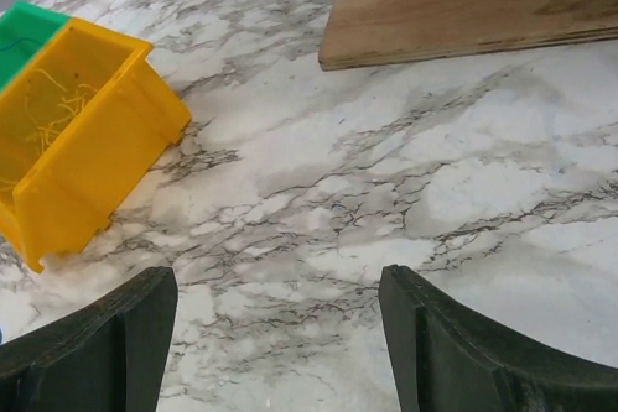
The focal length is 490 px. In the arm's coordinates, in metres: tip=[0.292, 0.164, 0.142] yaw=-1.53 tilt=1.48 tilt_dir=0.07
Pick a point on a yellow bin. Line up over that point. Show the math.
Yellow bin: pixel (55, 151)
Going straight down, the gripper lands at: (380, 385)
Error right in the picture: about -0.190 m
Error up in the picture: about 0.158 m
Picture right, in the arm's axes = (cos(yaw), sin(yaw)) = (cos(-1.53), sin(-1.53)) = (0.041, -0.999)
Picture up, in the arm's axes = (-sin(yaw), cos(yaw)) = (0.999, 0.041)
Move = error right * picture right + error up * picture up = -0.190 * (0.041, -0.999) + 0.158 * (0.999, 0.041) = (0.150, 0.196) m
Goal = tip + move = (0.292, 0.164) + (0.150, 0.196) = (0.442, 0.360) m
Distance to move = sqrt(0.150^2 + 0.196^2) = 0.247 m
Already lined up (within 0.02 m)? 0.247 >= 0.02, so no
